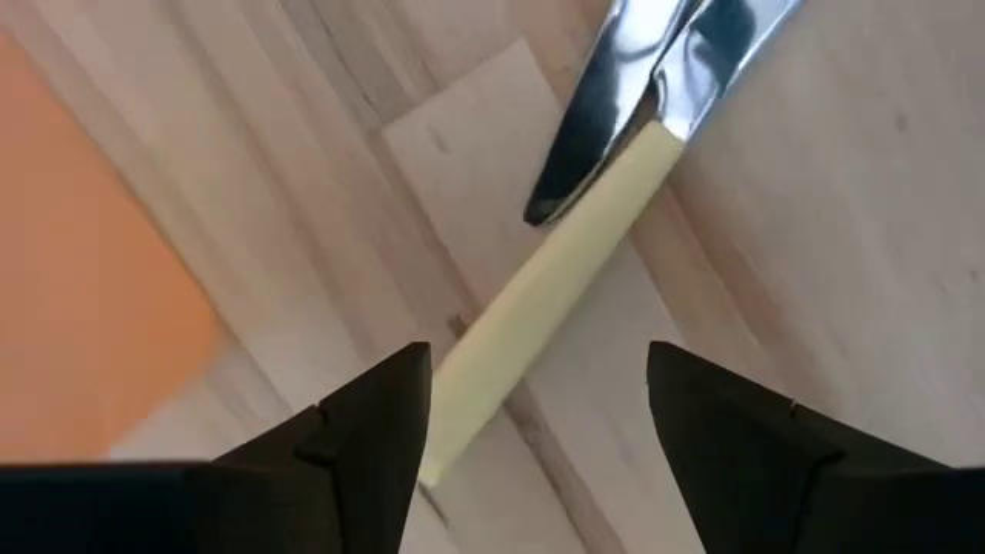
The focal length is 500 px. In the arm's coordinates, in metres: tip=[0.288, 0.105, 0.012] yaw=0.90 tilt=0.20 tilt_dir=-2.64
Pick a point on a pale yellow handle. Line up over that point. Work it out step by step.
Pale yellow handle: at (490, 359)
Going straight down, the gripper lands at: (550, 335)
Gap right in the picture ≈ -0.015 m
Gap up in the picture ≈ -0.007 m
Picture right, in the arm's axes = (cos(yaw), sin(yaw)) = (cos(0.90), sin(0.90)) = (0.622, 0.783)
Picture up, in the arm's axes = (-sin(yaw), cos(yaw)) = (-0.783, 0.622)
Move = gap right × picture right + gap up × picture up = -0.015 × (0.622, 0.783) + (-0.007) × (-0.783, 0.622) = (-0.004, -0.016) m
New position = tip + move = (0.288, 0.105) + (-0.004, -0.016) = (0.284, 0.089) m
Length of the move = √((-0.004)² + (-0.016)²) = 0.016 m
Lined up before moving (within 0.02 m)? 0.016 < 0.02, so yes
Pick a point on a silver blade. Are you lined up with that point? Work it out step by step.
Silver blade: at (613, 59)
Going straight down, the gripper lands at: (550, 335)
Gap right in the picture ≈ 0.013 m
Gap up in the picture ≈ 0.066 m
Picture right, in the arm's axes = (cos(yaw), sin(yaw)) = (cos(0.90), sin(0.90)) = (0.622, 0.783)
Picture up, in the arm's axes = (-sin(yaw), cos(yaw)) = (-0.783, 0.622)
Move = gap right × picture right + gap up × picture up = 0.013 × (0.622, 0.783) + 0.066 × (-0.783, 0.622) = (-0.044, 0.051) m
New position = tip + move = (0.288, 0.105) + (-0.044, 0.051) = (0.244, 0.156) m
Length of the move = √((-0.044)² + 0.051²) = 0.067 m
Lined up (within 0.02 m)? 0.067 ≥ 0.02, so no
